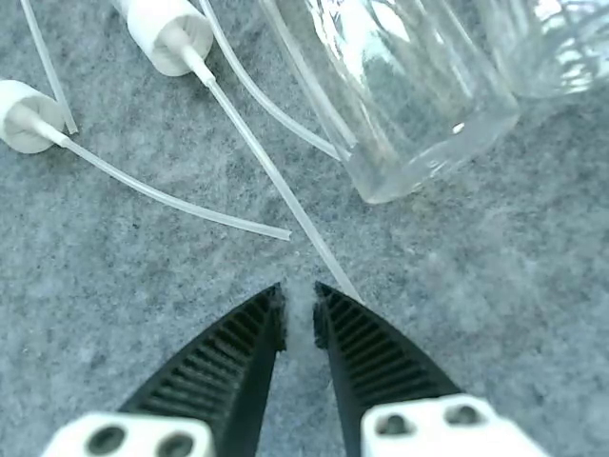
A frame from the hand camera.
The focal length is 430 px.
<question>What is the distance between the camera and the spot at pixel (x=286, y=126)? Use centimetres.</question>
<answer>14.0 centimetres</answer>
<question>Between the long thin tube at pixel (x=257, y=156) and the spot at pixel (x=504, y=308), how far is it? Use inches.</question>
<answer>3.5 inches</answer>
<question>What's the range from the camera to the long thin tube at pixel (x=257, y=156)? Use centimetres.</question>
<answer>14.2 centimetres</answer>
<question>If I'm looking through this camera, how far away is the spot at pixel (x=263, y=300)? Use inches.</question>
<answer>4.7 inches</answer>
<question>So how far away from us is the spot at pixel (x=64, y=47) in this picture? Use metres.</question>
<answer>0.161 metres</answer>
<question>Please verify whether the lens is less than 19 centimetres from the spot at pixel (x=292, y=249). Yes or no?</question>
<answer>Yes</answer>
